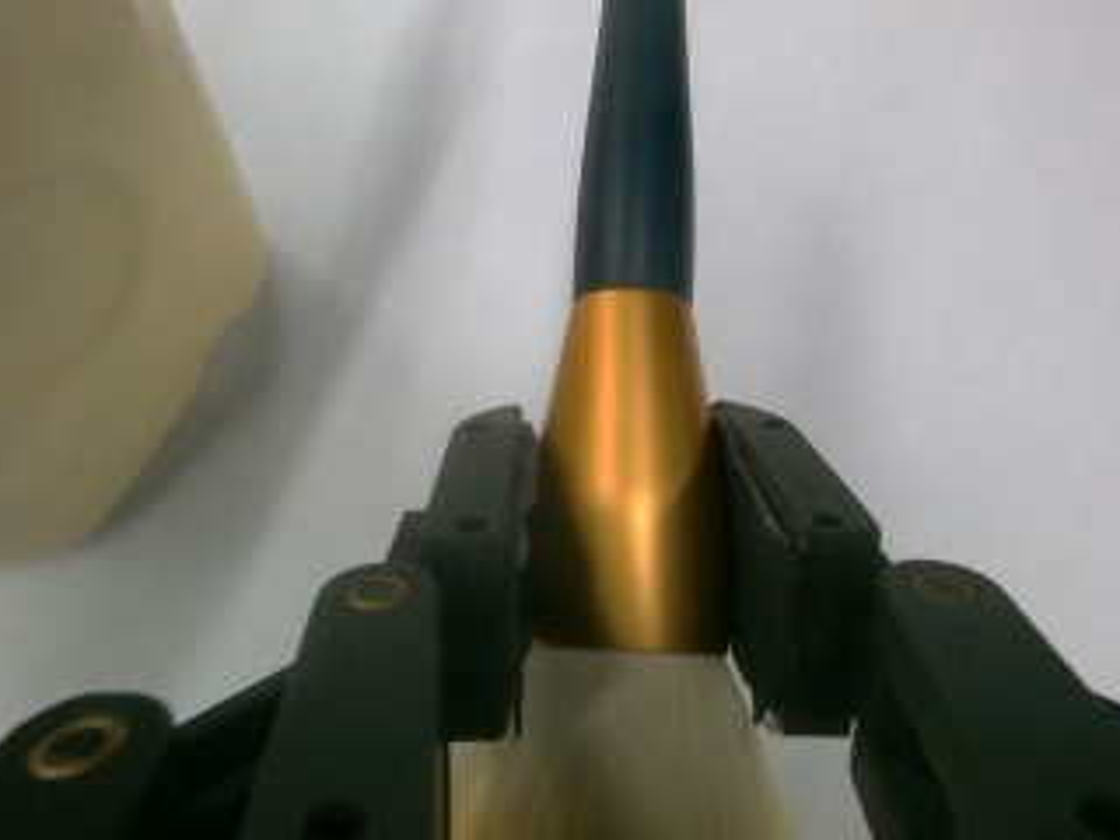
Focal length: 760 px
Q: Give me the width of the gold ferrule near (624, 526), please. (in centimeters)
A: About 2.0cm.
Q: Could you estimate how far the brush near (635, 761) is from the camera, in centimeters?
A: Roughly 7.3cm from the viewpoint.
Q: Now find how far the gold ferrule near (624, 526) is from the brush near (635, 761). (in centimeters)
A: They're about 2.4cm apart.
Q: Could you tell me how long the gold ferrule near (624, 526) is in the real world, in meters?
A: I'd put the gold ferrule near (624, 526) at 0.040m.
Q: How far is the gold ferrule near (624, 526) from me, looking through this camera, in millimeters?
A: Roughly 84mm.
